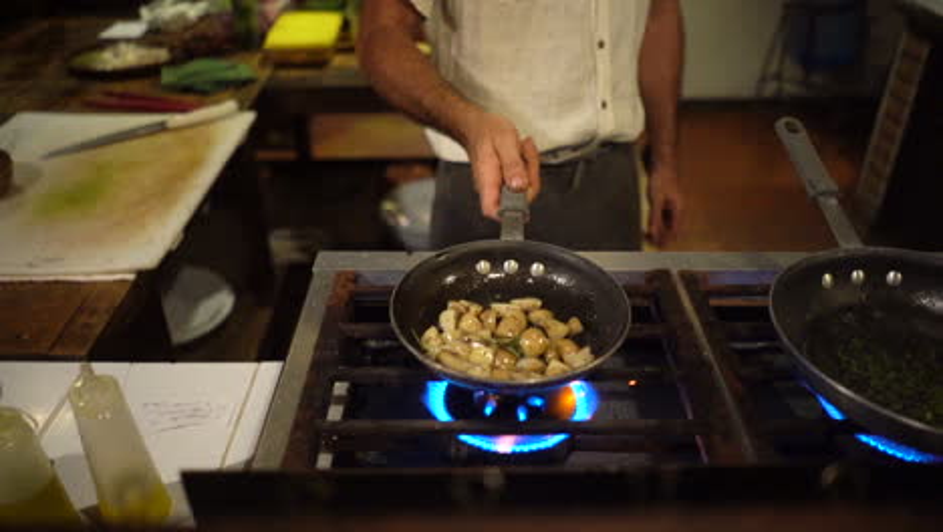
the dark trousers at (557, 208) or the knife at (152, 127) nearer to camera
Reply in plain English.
I'd say the dark trousers.

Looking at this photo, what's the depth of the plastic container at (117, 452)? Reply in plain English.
102 cm from the camera.

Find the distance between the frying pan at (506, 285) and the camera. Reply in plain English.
I'd estimate 126 cm.

